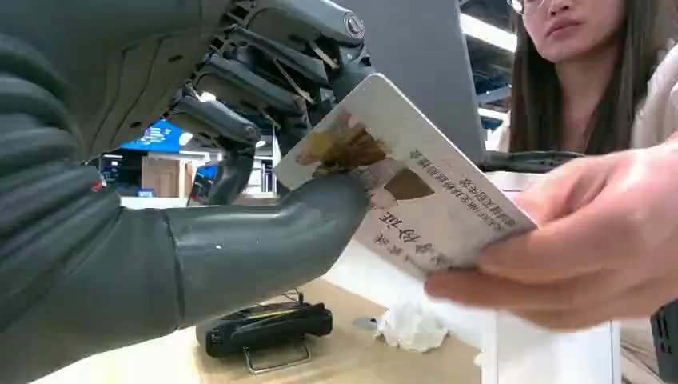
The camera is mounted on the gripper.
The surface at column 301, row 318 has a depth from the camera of 55.4 centimetres.
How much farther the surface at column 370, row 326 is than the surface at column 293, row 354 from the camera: 11.0 centimetres.
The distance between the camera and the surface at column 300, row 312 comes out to 55.9 centimetres.
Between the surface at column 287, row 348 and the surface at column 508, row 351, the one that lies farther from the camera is the surface at column 287, row 348.
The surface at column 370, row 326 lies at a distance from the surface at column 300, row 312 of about 15.9 centimetres.
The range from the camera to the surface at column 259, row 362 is 51.3 centimetres.
